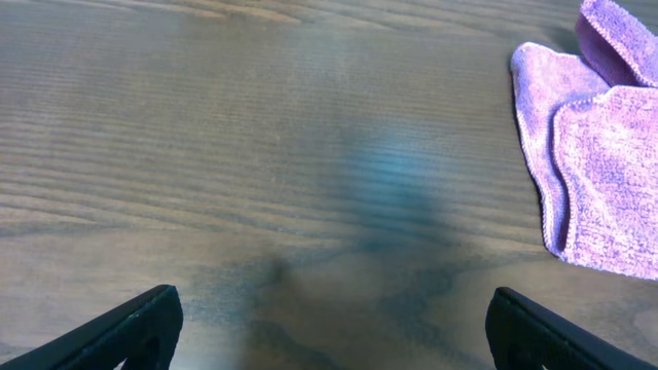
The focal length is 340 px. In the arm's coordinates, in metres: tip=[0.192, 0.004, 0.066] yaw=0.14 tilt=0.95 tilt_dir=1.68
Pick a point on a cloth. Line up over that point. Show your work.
Cloth: at (586, 102)
Where the gripper would land: (321, 330)
Gap right in the image ≈ 0.183 m
Gap up in the image ≈ 0.148 m
Image right, in the arm's axes = (cos(yaw), sin(yaw)) = (cos(0.14), sin(0.14)) = (0.990, 0.140)
Image up, in the arm's axes = (-sin(yaw), cos(yaw)) = (-0.140, 0.990)
Move = gap right * image right + gap up * image up = 0.183 * (0.990, 0.140) + 0.148 * (-0.140, 0.990) = (0.160, 0.172) m
Goal = tip + move = (0.192, 0.004) + (0.160, 0.172) = (0.352, 0.176) m
Distance to move = sqrt(0.160^2 + 0.172^2) = 0.235 m
Lined up before moving (within 0.02 m)? 0.235 >= 0.02, so no
